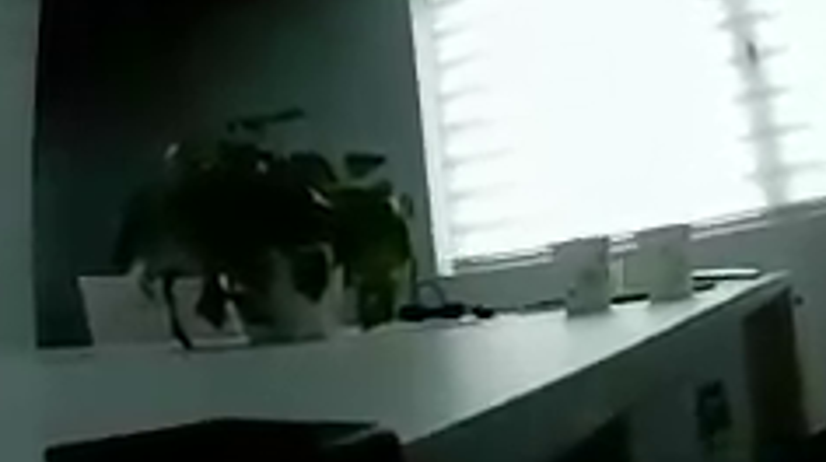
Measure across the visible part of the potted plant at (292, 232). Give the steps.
True size ≈ 37.8 cm
Opposite edges: (163, 179), (409, 281)
Size in the image = √((409 - 163)² + (281 - 179)²) = 266 px
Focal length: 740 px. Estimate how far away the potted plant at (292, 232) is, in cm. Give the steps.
Distance from the camera = focal length × true size / size in the image = 740 × 37.8 / 266 = 105.2 cm
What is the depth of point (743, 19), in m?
2.140
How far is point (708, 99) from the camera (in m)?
2.167
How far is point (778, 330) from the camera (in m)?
1.142
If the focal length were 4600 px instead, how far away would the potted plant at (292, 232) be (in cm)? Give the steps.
Distance from the camera = focal length × true size / size in the image = 4600 × 37.8 / 266 = 653.7 cm
